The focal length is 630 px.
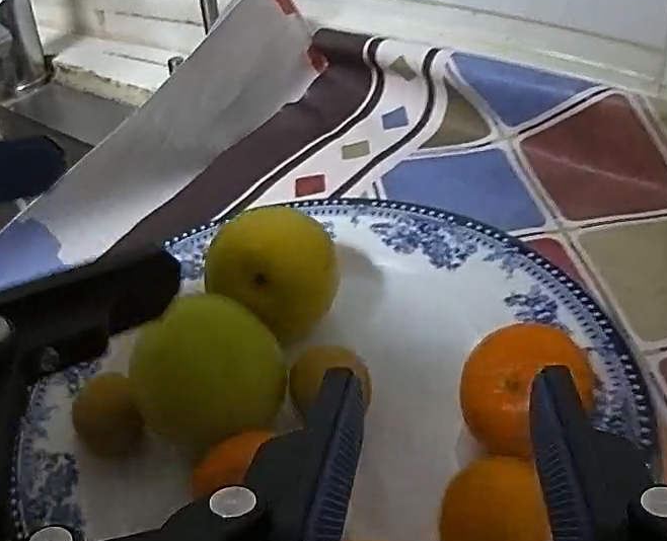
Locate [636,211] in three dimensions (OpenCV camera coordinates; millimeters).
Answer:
(142, -27, 269)

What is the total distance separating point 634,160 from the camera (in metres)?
0.276

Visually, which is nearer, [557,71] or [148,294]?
[148,294]

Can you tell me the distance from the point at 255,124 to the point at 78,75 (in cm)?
22.8

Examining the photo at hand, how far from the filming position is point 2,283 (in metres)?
0.283

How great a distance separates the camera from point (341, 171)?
315mm

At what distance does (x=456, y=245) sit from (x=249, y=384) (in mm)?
112

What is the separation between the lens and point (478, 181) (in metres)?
0.299

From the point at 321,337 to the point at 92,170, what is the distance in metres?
0.148

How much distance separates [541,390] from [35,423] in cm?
17.6

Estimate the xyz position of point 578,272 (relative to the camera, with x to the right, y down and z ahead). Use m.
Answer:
(0.101, 0.002, 0.246)

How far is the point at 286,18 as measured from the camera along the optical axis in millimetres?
335

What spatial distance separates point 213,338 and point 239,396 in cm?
1.8

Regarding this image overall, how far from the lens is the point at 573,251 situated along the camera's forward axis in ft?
0.840

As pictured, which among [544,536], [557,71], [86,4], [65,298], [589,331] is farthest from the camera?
[86,4]

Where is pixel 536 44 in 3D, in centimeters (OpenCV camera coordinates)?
(10.6, -12.1, 30.4)

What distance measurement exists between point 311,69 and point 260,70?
45mm

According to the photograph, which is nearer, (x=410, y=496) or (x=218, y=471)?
(x=218, y=471)

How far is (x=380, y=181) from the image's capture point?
305mm

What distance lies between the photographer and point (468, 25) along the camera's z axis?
1.057ft

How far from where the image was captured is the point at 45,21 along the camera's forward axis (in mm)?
557

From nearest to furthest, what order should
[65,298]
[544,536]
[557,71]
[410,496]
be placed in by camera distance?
[65,298], [544,536], [410,496], [557,71]

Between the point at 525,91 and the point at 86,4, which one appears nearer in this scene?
the point at 525,91
